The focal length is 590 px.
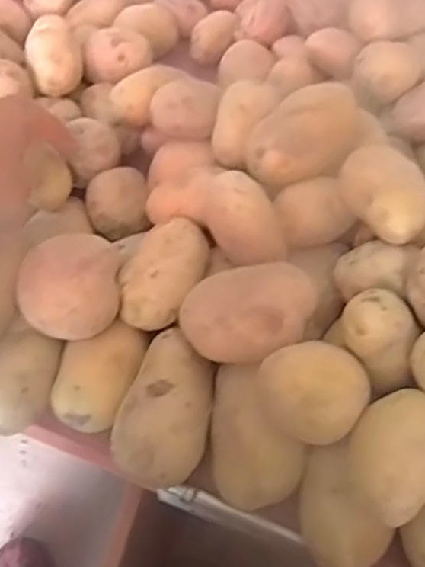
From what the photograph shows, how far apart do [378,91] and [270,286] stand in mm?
227

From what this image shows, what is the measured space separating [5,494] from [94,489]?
11.2 cm

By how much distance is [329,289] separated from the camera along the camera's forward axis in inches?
15.54

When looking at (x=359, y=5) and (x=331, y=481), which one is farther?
(x=359, y=5)

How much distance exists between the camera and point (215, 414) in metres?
0.367

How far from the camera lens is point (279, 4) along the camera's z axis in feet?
1.818

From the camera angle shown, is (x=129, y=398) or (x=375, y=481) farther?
(x=129, y=398)

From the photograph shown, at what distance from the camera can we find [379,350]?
0.334 meters

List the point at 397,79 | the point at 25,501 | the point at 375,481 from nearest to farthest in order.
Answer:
1. the point at 375,481
2. the point at 397,79
3. the point at 25,501

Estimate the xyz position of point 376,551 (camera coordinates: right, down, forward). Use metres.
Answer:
(0.091, 0.148, 0.315)

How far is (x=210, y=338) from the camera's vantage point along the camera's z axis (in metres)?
0.349

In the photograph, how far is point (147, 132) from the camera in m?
0.500

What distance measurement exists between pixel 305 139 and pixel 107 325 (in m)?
0.175

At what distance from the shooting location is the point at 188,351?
1.215 feet

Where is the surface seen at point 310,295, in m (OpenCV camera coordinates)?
(0.059, 0.007, 0.344)

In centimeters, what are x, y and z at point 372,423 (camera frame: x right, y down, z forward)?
(8.6, 7.5, 30.5)

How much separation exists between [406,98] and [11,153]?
31.3 centimetres

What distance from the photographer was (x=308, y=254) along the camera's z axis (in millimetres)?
417

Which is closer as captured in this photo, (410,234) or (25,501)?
(410,234)

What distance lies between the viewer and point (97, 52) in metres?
0.525

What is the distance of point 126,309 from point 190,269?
0.158 ft

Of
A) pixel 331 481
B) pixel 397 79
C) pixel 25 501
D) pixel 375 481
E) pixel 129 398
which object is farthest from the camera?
pixel 25 501

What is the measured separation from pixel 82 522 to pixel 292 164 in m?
0.575
